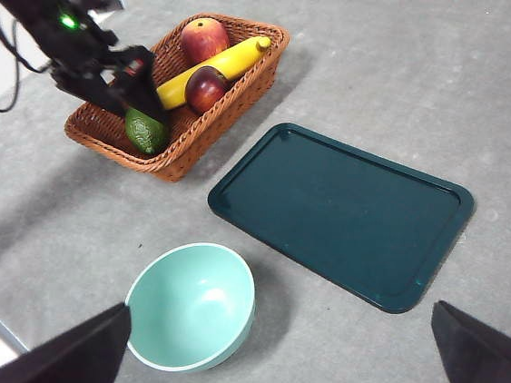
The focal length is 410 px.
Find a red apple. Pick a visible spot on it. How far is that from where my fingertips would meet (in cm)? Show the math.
Where the fingertips would meet: pixel (284, 314), depth: about 12.3 cm
Red apple: pixel (204, 39), depth: about 58.2 cm
Forward = object depth - fingertip depth = 58.2 - 12.3 = 45.9 cm
Right of the fingertips: about -11.0 cm
Down from the fingertips: about -28.1 cm
Total distance = sqrt(forward^2 + right^2 + down^2) = sqrt(45.9^2 + (-11.0)^2 + (-28.1)^2) = 54.9 cm
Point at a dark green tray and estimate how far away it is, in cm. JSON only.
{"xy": [341, 212], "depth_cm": 44.7}
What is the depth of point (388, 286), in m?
0.388
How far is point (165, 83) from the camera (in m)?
0.562
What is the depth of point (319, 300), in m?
0.397
